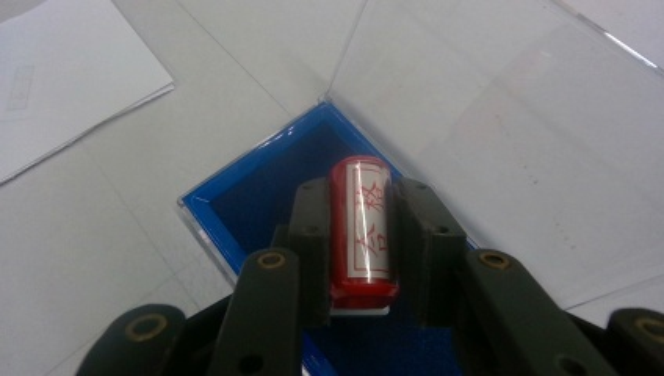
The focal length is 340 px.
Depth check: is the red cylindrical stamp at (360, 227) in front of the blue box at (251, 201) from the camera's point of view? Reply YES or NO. YES.
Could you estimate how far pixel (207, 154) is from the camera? 173 mm.
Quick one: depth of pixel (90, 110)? 178 mm.
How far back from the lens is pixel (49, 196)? 162 mm.
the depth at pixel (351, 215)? 93 mm.
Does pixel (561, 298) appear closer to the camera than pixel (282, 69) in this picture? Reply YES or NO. YES.
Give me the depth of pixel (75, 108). 178 mm.
